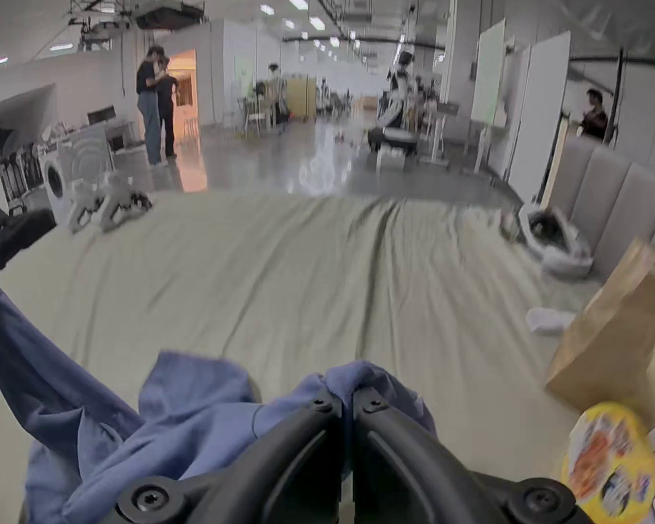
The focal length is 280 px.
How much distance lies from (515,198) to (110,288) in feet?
11.23

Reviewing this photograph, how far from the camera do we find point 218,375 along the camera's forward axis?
34.5cm

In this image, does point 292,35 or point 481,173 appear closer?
point 481,173

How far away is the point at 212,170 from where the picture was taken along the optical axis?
324.0 cm

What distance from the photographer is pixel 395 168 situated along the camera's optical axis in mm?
3165

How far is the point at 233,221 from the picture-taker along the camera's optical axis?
74.6cm

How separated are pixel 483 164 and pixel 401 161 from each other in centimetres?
148.8

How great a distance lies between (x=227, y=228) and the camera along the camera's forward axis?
0.71 metres

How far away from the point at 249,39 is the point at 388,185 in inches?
237.09

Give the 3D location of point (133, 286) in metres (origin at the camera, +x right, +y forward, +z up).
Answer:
(-0.418, 0.502, -0.048)

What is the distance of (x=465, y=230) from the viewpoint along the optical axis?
2.358 ft

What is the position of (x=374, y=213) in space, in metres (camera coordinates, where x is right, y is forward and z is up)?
(0.137, 0.793, 0.142)

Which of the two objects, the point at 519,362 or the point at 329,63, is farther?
the point at 329,63

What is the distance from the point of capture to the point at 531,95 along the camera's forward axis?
6.725 ft

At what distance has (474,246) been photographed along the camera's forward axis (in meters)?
0.65

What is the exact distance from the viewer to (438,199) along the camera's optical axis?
7.790 feet

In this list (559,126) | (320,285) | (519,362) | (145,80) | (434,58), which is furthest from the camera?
(434,58)

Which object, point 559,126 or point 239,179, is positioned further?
point 239,179

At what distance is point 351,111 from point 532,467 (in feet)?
22.80

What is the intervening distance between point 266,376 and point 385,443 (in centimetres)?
31.9

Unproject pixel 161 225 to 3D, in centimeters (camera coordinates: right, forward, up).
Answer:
(-50.5, 74.3, 11.5)

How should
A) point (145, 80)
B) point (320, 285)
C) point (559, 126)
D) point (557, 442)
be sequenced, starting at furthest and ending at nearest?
point (145, 80), point (559, 126), point (320, 285), point (557, 442)

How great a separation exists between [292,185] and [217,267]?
2243mm
